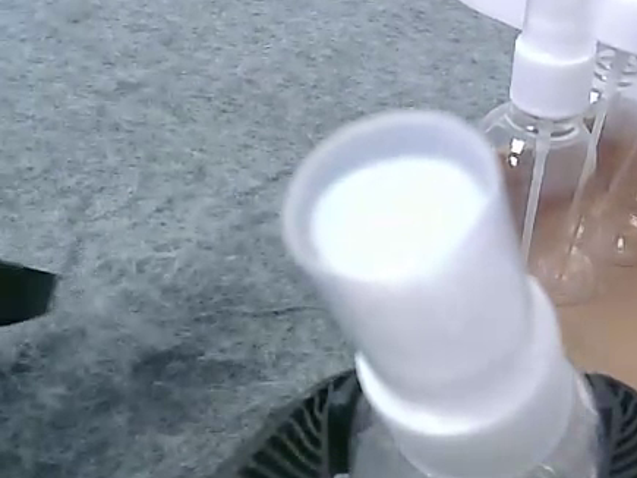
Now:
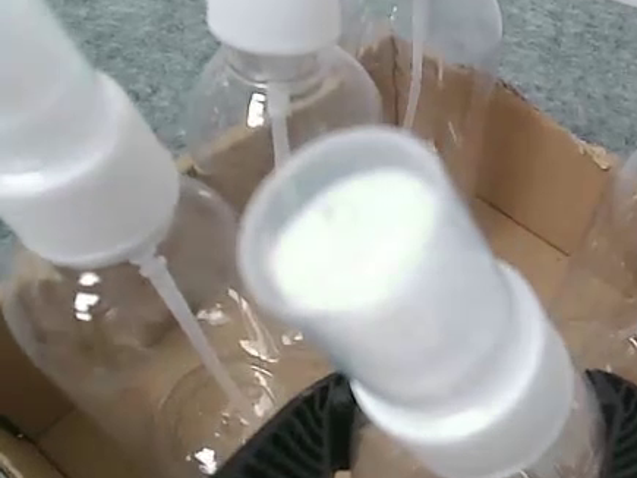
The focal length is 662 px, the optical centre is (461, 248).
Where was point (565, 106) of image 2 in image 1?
out of view
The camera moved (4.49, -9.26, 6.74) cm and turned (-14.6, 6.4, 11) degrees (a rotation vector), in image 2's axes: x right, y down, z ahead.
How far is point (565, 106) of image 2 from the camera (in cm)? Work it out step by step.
Match in image 1: out of view, so can't triangulate
Depth by eye ≈ 33.8 cm
